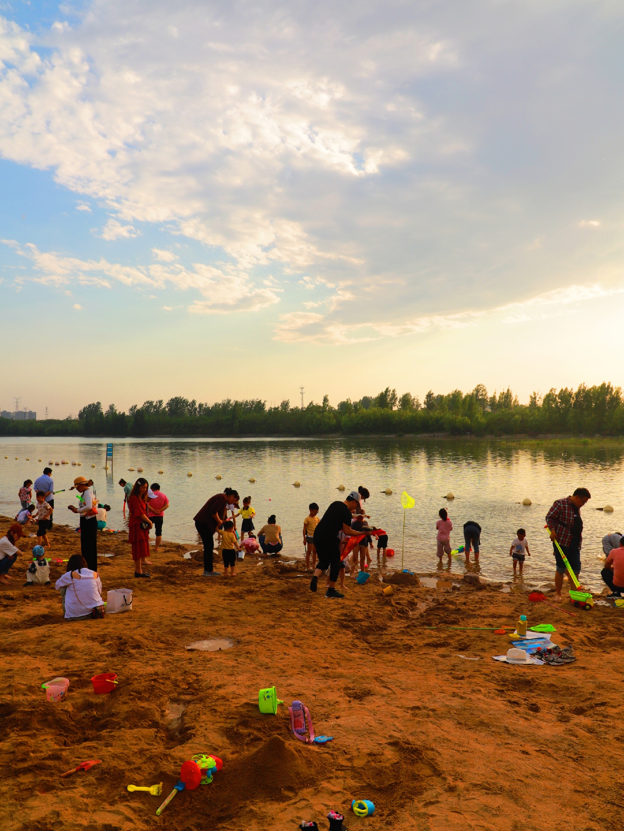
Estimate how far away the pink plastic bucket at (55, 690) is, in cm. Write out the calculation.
Endpoints: (41, 686), (68, 686)
Actual span ~ 29.2 cm
Span in pixels = 68 - 41 = 27 px
Focal length ~ 490 px
Depth = focal length * actual span / span in pixels = 490 * 29.2 / 27 = 529.9 cm
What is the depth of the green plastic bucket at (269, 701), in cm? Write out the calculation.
Endpoints: (273, 686), (273, 714)
Actual span ~ 29.3 cm
Span in pixels = 714 - 686 = 28 px
Depth = focal length * actual span / span in pixels = 490 * 29.3 / 28 = 512.8 cm
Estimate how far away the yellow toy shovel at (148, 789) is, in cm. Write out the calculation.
Endpoints: (127, 791), (162, 788)
Actual span ~ 27.7 cm
Span in pixels = sqrt((162 - 127)**2 + (791 - 788)**2) = 35 px
Depth = focal length * actual span / span in pixels = 490 * 27.7 / 35 = 387.8 cm
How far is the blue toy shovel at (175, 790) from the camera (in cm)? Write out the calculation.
Endpoints: (182, 782), (157, 815)
Actual span ~ 32.7 cm
Span in pixels = sqrt((182 - 157)**2 + (815 - 782)**2) = 41 px
Depth = focal length * actual span / span in pixels = 490 * 32.7 / 41 = 390.8 cm
